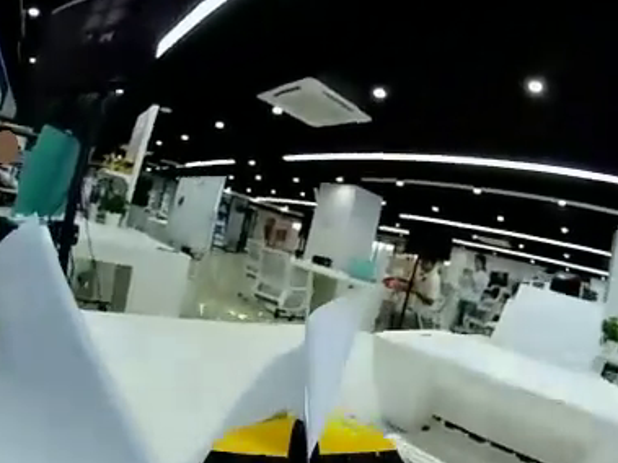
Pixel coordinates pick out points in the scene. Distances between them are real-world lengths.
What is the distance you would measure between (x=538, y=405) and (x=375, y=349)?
0.245m

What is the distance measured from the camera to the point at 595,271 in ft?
13.914

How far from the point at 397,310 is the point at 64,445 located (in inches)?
165.49

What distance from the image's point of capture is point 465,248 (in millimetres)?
5092

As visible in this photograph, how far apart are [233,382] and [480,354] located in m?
0.396

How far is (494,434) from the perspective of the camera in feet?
1.201

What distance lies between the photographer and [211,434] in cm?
34.1

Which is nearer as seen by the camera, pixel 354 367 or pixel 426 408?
pixel 426 408

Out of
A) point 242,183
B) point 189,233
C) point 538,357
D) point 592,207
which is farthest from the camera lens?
point 242,183

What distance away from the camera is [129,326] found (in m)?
0.606

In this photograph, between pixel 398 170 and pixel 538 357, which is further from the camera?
pixel 398 170

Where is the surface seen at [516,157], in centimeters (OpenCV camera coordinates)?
(253.4, -96.2, 361.2)

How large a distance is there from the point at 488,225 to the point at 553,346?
5.062 metres

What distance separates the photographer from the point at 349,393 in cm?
57.4

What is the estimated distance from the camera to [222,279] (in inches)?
197.94

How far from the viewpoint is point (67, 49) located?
0.732 meters

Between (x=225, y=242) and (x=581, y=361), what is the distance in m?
5.052

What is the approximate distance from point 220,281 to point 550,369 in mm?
4921

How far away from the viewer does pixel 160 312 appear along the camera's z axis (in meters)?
2.055

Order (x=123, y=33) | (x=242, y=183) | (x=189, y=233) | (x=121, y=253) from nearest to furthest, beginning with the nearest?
(x=123, y=33)
(x=121, y=253)
(x=189, y=233)
(x=242, y=183)

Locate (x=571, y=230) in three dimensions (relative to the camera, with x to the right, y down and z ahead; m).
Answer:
(4.378, -0.121, 4.515)

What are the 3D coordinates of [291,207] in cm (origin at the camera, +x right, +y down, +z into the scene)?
(-28.6, -38.0, 550.0)

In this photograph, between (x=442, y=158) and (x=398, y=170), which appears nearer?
(x=442, y=158)
